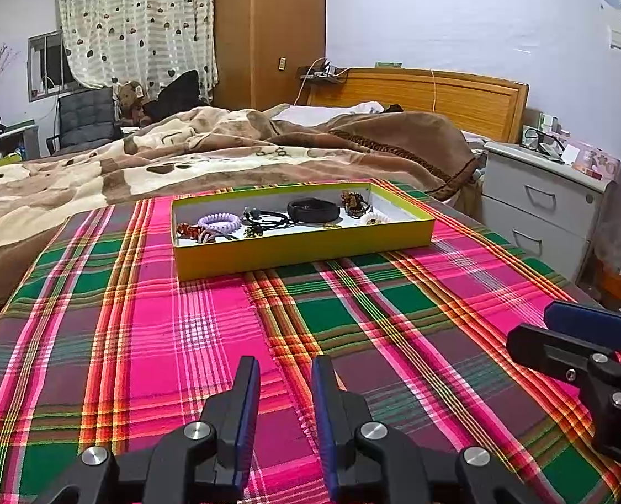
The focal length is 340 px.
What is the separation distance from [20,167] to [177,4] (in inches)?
75.44

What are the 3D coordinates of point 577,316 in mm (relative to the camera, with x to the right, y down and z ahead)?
(142, 30, 136)

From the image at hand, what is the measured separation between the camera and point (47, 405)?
147 mm

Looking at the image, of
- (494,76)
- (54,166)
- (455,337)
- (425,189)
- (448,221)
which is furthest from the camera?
(494,76)

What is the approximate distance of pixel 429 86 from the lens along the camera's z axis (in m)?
1.424

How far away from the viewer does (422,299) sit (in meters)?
0.281

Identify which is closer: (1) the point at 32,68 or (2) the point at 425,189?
(2) the point at 425,189

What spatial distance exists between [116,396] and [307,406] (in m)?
0.116

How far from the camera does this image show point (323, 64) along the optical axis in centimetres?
199.2

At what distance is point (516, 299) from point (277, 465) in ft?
0.878

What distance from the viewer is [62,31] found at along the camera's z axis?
1.612m

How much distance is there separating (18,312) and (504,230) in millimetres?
1121

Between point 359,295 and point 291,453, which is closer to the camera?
point 291,453

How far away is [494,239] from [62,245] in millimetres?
561

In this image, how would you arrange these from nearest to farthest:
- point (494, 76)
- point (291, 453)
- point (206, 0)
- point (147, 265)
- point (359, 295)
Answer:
1. point (291, 453)
2. point (359, 295)
3. point (147, 265)
4. point (494, 76)
5. point (206, 0)

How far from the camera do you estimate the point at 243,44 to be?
1.916 m

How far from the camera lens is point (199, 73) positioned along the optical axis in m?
2.371

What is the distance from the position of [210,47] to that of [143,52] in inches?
21.20

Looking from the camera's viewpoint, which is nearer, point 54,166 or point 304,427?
point 304,427

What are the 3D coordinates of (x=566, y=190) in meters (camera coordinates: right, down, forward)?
(0.708, -0.184, 0.732)

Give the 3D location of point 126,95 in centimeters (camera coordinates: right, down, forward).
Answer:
(-133.3, -119.3, 205.3)

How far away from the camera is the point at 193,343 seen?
8.56 inches

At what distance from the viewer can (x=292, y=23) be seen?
189.3cm
